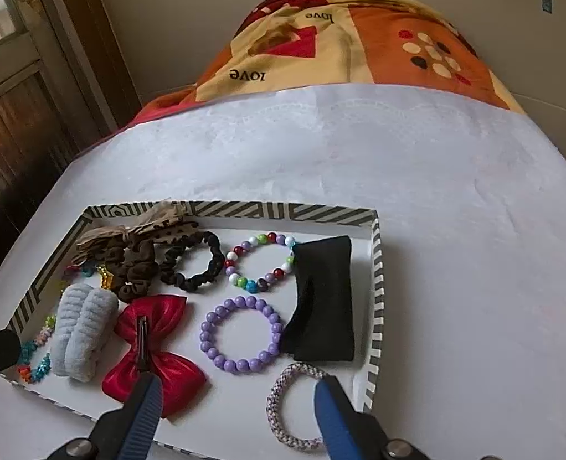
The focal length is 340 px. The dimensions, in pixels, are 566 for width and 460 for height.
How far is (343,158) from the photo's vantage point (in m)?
0.395

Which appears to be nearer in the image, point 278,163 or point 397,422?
point 397,422

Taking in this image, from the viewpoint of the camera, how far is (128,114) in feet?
2.573

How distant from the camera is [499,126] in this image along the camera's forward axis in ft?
1.322

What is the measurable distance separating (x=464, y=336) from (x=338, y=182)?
21.7 cm

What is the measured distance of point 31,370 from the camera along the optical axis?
237 millimetres

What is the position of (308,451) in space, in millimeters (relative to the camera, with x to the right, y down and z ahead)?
(21, 141, 185)

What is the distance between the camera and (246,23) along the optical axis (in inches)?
24.33

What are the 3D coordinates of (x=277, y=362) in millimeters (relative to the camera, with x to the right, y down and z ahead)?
(-3, 97, 238)

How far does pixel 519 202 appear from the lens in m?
0.348

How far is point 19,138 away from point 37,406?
1.708 ft

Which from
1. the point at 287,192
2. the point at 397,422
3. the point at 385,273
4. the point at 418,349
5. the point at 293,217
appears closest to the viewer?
the point at 397,422

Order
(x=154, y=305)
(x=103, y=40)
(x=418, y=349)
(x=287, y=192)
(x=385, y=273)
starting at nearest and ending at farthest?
(x=418, y=349), (x=154, y=305), (x=385, y=273), (x=287, y=192), (x=103, y=40)

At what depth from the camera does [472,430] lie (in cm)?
18.3

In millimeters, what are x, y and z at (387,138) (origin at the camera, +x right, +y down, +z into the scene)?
(131, -117, 400)

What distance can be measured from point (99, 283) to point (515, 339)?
15.88 inches

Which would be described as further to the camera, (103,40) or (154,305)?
(103,40)

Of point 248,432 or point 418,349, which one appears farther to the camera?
point 418,349

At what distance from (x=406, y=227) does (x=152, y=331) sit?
0.854ft

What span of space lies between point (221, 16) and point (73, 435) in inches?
31.19

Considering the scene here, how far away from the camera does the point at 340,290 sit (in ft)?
0.788

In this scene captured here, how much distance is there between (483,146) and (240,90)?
352 millimetres

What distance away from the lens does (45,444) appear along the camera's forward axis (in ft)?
0.614
